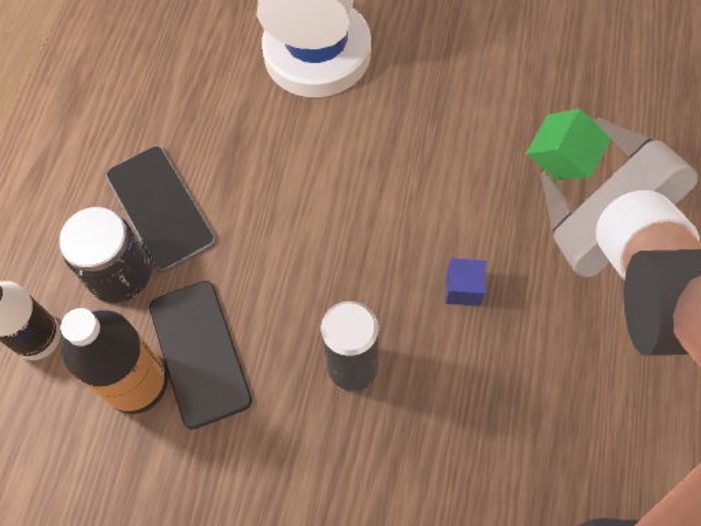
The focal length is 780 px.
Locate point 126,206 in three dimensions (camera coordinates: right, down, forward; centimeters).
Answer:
(-26.7, -6.7, 92.1)

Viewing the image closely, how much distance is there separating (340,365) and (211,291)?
0.204 metres

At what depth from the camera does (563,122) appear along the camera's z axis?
814mm

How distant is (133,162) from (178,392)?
29.7 centimetres

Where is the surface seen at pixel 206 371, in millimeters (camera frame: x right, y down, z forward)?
(-155, 117, 836)

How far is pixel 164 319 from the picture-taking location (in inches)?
33.92

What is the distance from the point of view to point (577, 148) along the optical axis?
80.5 cm

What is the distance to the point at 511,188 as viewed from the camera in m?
0.928

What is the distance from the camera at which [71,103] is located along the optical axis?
0.994 m

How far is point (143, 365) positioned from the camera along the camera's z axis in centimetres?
75.3

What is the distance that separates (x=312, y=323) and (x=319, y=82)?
11.94 inches

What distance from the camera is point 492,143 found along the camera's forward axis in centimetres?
95.4

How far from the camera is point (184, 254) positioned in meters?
0.894

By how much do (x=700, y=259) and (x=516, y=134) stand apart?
43.7cm
